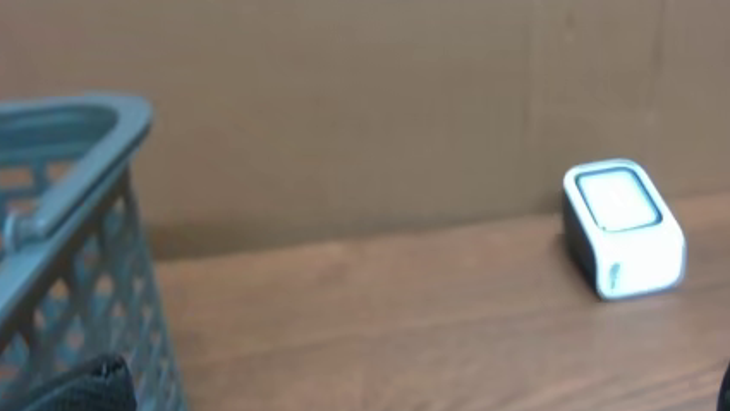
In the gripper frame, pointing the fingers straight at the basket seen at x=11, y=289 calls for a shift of 14.1 cm to the left and 4.5 cm down.
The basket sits 19.4 cm from the camera.
